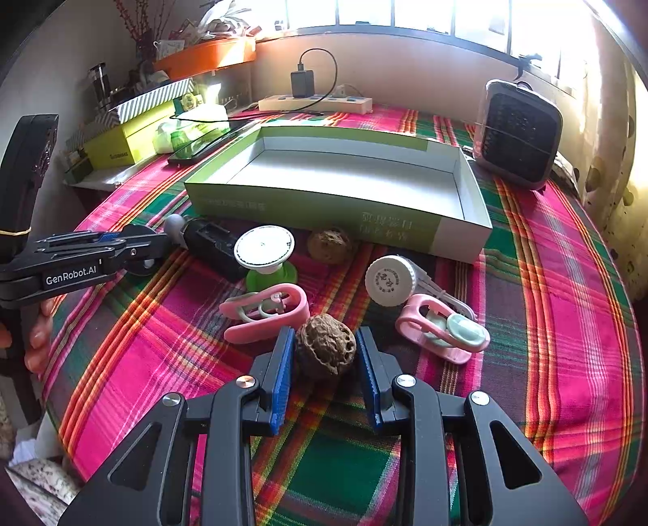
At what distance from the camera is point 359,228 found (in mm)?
168

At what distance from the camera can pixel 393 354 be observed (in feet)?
0.401

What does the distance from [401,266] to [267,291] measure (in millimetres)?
71

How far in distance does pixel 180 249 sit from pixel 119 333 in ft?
0.281

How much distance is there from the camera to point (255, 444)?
93mm

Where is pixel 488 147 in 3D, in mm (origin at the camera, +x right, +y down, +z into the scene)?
(211, -157, 235)

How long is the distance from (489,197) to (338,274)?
201 mm

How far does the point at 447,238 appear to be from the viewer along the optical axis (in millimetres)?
149

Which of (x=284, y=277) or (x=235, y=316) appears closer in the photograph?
(x=235, y=316)

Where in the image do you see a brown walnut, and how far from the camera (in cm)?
[326, 348], 10.1 cm

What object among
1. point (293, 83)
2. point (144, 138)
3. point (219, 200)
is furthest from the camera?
point (293, 83)

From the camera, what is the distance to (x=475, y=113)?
0.411 m

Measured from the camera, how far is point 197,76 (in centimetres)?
39.7

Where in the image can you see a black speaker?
(521, 138)

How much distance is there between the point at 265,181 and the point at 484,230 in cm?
20.4

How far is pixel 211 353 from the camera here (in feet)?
0.410

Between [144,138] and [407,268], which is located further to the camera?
[144,138]

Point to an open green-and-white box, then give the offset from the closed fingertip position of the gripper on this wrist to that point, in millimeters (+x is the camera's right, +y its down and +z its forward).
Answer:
(324,211), offset (0, -77, 36)

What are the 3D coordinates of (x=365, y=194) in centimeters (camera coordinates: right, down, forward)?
(3.9, -6.9, 21.5)

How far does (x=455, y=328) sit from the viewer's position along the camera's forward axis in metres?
0.105

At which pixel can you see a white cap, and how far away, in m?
(391, 281), 0.126 m
